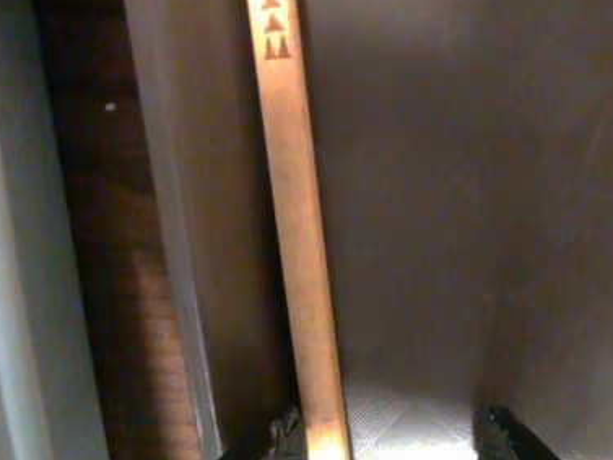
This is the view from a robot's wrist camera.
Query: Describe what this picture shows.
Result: A long, thin wooden stick lies along the side of a dark brown container, with the tips of a gripper visible at the bottom edge.
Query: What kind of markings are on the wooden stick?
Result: It has dark, triangle-like marks near one end.
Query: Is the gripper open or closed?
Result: The gripper is open, with a gap between its two fingers.
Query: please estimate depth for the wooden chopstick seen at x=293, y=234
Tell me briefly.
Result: 3.8 in.
